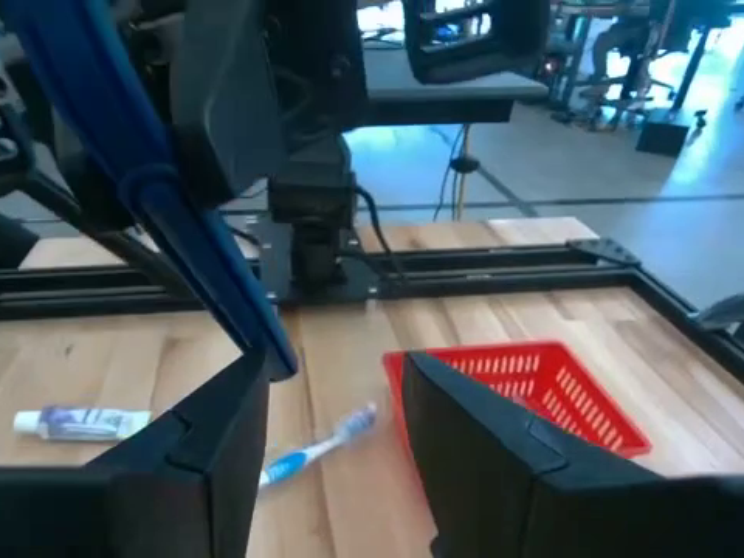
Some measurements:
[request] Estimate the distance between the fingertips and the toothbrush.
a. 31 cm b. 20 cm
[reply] a
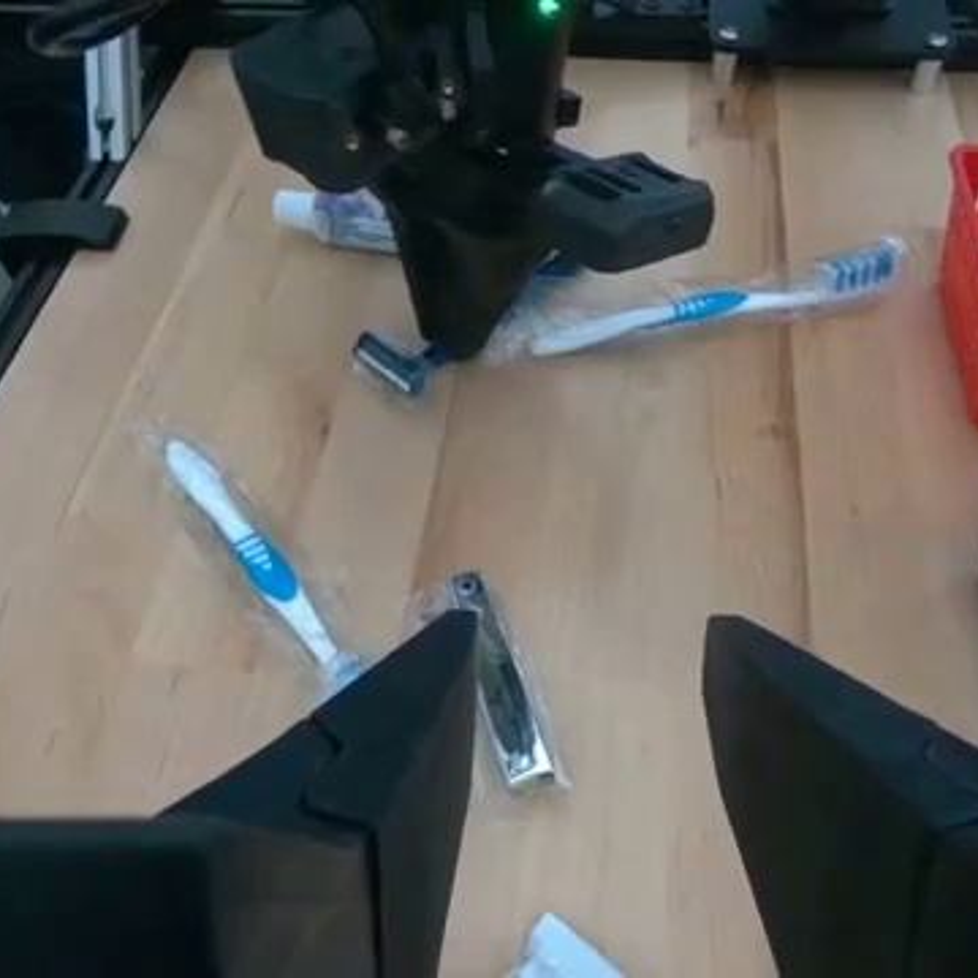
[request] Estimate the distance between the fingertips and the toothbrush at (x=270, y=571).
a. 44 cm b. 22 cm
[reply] b
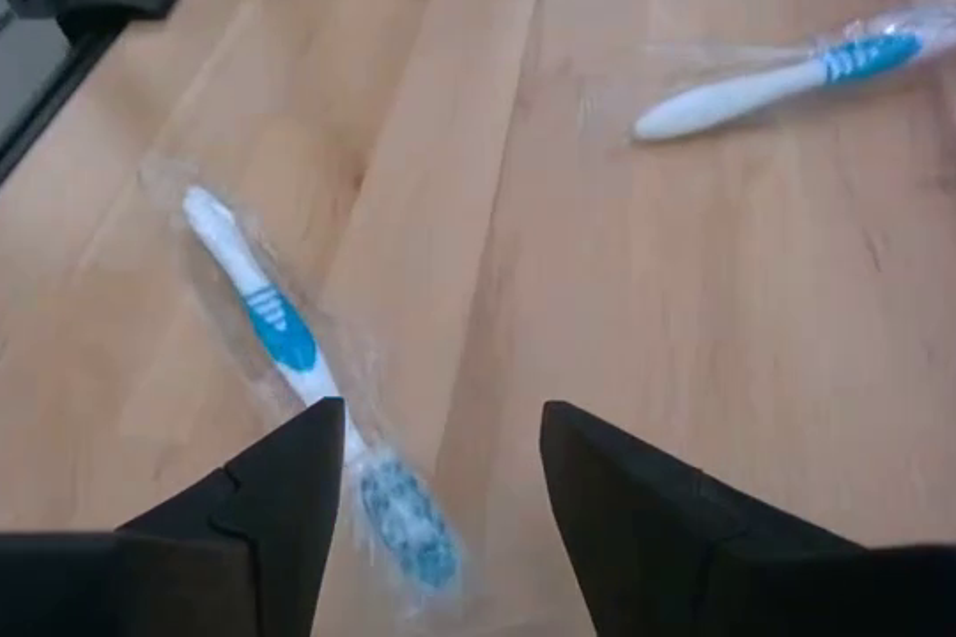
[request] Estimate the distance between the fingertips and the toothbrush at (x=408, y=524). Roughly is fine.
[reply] 4 cm
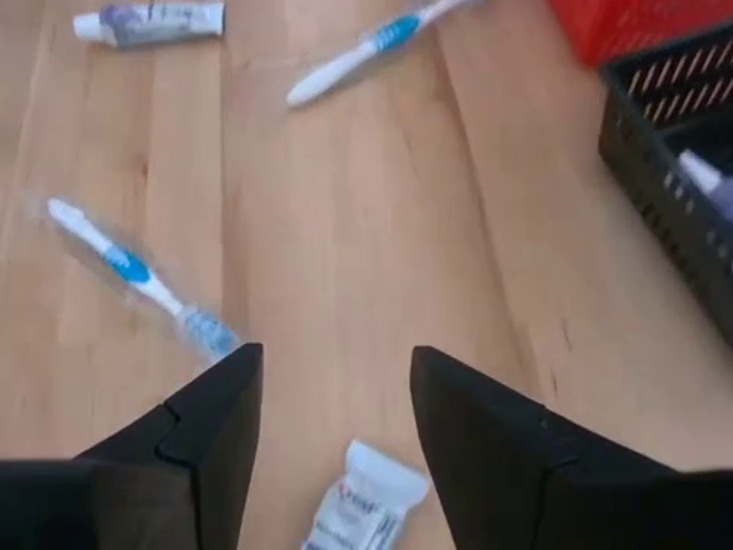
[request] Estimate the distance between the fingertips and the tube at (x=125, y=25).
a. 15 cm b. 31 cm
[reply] b
